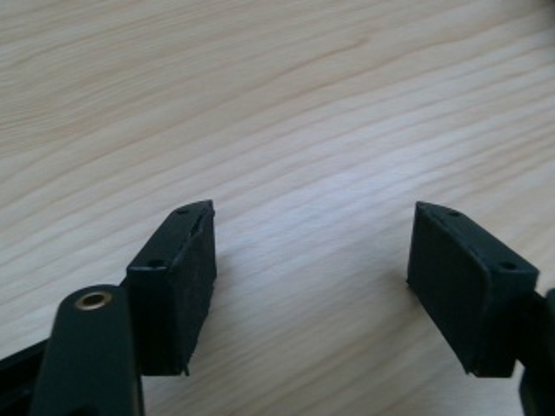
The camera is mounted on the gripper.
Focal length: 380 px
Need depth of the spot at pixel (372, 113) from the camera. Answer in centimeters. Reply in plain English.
The depth of the spot at pixel (372, 113) is 14.1 cm.
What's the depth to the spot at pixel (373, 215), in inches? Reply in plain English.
The range from the camera to the spot at pixel (373, 215) is 4.7 in.
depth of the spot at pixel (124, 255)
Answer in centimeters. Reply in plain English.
In camera coordinates, the spot at pixel (124, 255) has a depth of 11.1 cm.
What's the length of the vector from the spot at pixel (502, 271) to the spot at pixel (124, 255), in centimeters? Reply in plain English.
The spot at pixel (502, 271) and the spot at pixel (124, 255) are 9.6 cm apart.
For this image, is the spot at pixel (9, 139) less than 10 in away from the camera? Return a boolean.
true
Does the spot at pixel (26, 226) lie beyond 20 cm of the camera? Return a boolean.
false
